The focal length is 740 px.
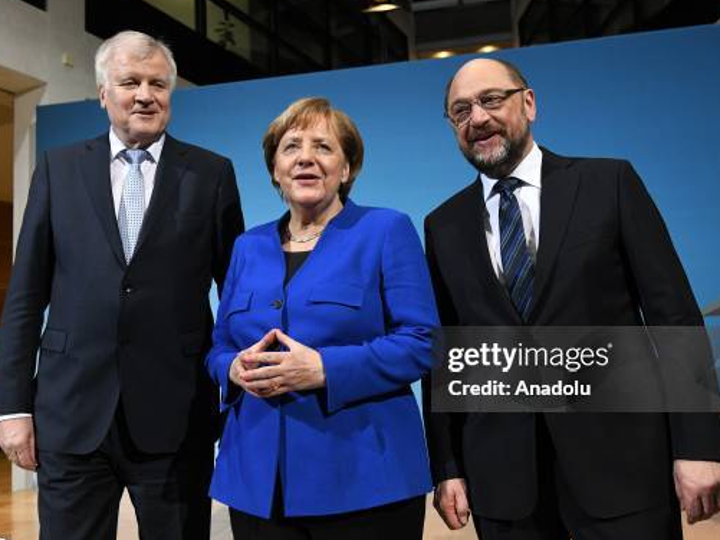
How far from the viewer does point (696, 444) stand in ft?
4.15

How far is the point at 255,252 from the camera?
4.87ft

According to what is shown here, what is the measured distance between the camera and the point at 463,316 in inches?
57.3

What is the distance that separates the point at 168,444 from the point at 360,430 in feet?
1.65

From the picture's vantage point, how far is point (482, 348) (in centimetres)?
139

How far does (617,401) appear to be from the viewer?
1.33 metres

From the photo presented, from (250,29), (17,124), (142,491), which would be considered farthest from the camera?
(250,29)

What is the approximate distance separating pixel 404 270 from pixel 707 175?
395 cm

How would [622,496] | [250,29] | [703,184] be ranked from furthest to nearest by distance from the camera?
[250,29], [703,184], [622,496]

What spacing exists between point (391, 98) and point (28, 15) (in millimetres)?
2762

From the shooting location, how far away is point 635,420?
1.33m

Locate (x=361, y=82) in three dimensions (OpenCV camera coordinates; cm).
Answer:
(1, -133, 526)

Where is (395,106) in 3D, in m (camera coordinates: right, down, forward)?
(0.25, -1.14, 5.20)

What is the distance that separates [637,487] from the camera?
1292 mm

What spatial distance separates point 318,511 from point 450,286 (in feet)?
1.67

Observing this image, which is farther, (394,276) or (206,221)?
(206,221)

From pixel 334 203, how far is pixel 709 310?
1.95 m

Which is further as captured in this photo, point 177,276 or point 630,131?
point 630,131

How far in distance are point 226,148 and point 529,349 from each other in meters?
4.44

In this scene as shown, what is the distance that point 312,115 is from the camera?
1.48m

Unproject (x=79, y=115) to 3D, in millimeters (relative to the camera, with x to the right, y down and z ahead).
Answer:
(-2134, -1176, 5620)

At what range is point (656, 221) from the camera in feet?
4.55

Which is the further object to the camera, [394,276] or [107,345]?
[107,345]
